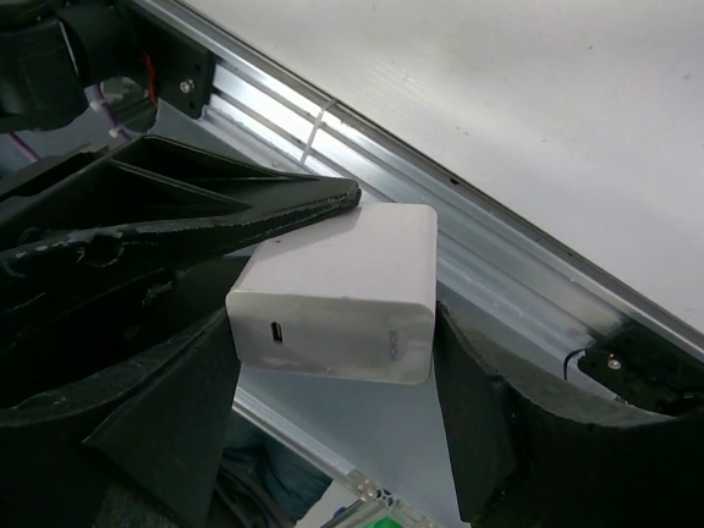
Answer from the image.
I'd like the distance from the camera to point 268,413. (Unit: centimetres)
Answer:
77.4 centimetres
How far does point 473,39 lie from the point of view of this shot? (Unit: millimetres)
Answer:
317 millimetres
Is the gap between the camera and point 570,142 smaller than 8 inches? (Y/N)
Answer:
N
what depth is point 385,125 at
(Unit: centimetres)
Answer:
38.3 centimetres
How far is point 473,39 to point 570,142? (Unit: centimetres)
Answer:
9.7 centimetres
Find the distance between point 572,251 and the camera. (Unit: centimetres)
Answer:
38.0 centimetres
